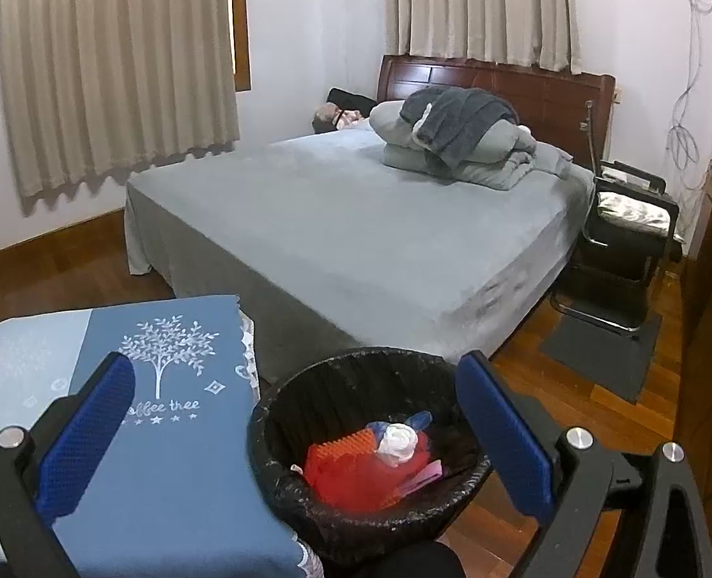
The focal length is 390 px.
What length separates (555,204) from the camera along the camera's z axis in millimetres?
1500

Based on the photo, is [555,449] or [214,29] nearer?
[555,449]

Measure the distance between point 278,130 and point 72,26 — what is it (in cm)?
177.6

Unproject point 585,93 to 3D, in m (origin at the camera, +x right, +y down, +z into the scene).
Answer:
(1.435, -1.096, 1.842)

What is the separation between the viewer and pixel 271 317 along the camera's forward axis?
3.482 ft

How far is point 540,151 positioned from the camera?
191.4 centimetres

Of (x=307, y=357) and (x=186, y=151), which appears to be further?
(x=186, y=151)

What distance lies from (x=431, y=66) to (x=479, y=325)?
219.9cm

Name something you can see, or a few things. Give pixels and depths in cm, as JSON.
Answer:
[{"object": "grey-covered bed", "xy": [358, 225], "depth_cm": 124.1}, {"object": "black-lined wastebasket", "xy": [470, 458], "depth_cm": 48.6}]

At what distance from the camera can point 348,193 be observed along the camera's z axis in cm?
151.5

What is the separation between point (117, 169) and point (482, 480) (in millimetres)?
2489

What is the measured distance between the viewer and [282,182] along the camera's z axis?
1.599 meters

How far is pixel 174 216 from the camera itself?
138.0 cm

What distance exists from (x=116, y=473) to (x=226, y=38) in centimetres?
261.3

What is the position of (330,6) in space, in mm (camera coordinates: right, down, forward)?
(-128, -2364, 2684)

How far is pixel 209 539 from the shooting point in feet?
1.210

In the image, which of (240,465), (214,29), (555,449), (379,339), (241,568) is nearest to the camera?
(555,449)

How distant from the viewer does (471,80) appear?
7.600ft
